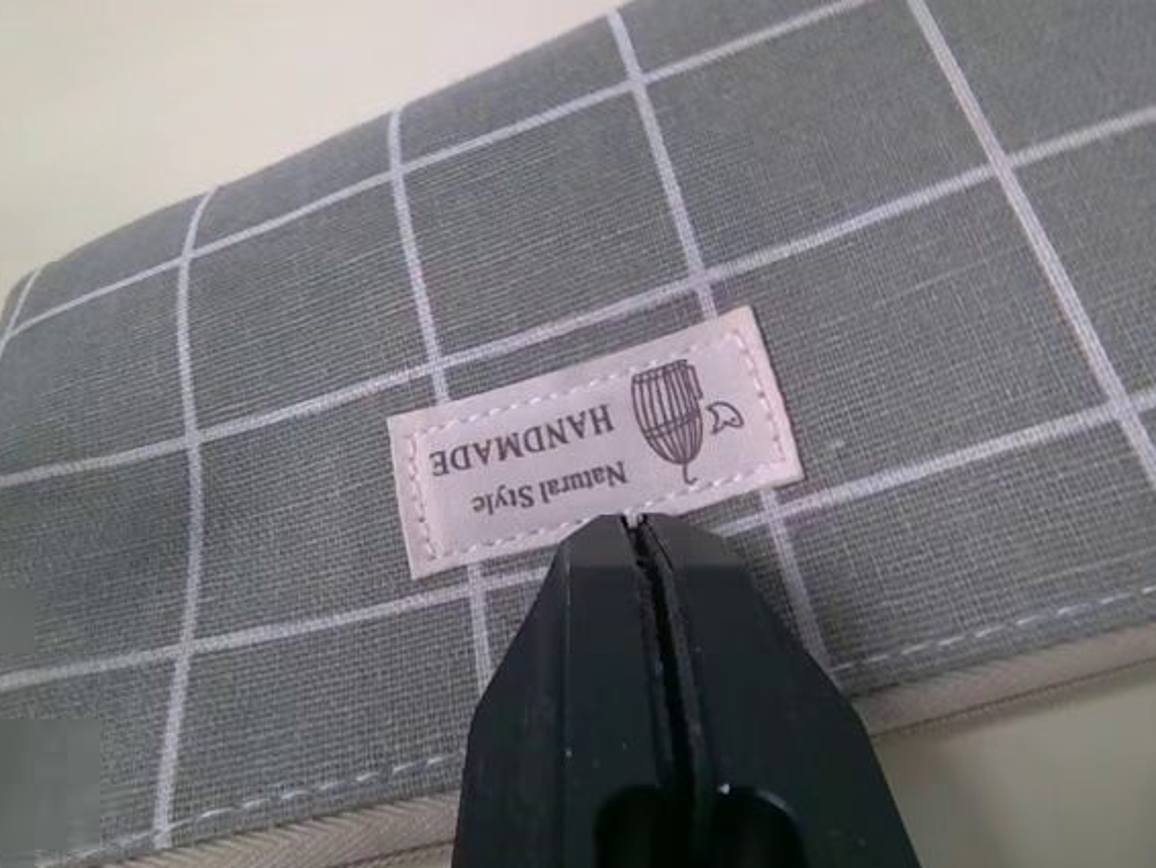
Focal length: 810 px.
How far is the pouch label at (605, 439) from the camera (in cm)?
10.8
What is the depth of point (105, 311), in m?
0.14
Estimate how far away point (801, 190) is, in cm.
11.0
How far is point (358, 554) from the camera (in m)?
0.11
